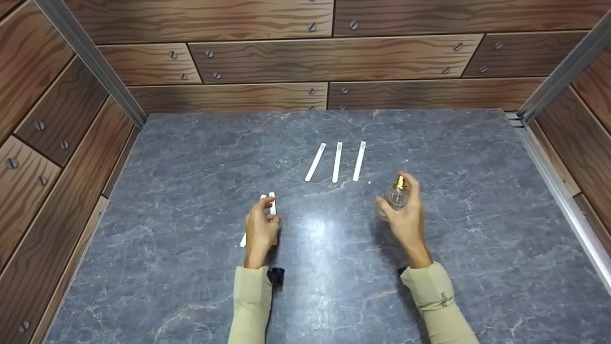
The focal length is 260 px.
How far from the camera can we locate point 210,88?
0.750m

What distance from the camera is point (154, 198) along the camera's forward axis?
0.668 metres

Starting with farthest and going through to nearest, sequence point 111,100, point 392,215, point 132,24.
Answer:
point 111,100, point 132,24, point 392,215

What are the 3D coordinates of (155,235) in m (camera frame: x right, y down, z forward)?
(-0.330, 0.162, 0.610)

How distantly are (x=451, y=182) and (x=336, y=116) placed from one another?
1.160 ft

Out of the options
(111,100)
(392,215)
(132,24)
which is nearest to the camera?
(392,215)

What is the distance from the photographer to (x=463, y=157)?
689 millimetres

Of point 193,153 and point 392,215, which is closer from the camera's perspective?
point 392,215

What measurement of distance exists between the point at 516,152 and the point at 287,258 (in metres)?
0.668

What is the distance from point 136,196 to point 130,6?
1.453 feet

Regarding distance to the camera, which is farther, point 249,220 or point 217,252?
point 217,252

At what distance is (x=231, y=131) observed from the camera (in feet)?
2.539

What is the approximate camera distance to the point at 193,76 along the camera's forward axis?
2.345 feet

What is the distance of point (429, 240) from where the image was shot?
0.576 metres

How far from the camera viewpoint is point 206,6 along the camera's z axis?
558 millimetres

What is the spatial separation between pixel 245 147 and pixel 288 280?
1.219ft

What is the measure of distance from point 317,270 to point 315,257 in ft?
0.088

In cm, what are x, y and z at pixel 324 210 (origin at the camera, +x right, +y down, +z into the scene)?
(7.0, 10.7, 62.3)

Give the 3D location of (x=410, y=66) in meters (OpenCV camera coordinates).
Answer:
(0.297, -0.258, 0.673)

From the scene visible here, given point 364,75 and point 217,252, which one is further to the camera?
point 364,75

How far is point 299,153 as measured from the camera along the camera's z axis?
0.717 metres

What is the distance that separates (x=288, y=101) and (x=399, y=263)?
0.521 m

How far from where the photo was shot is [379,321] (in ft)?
1.627
